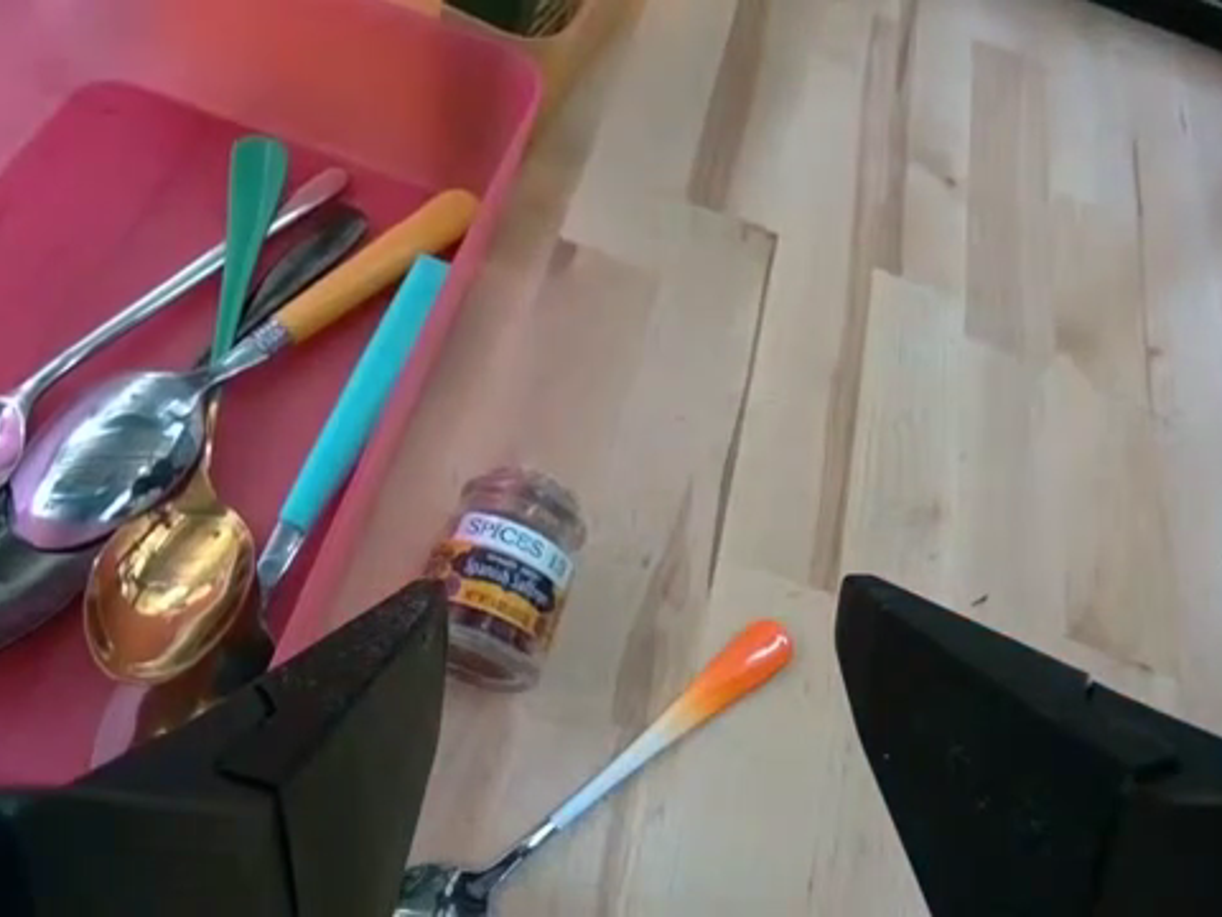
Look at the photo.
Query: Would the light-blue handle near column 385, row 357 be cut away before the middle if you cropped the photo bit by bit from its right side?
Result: No
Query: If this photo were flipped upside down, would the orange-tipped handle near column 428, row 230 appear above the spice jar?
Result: No
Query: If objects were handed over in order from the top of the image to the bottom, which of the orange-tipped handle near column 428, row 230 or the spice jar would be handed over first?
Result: The orange-tipped handle
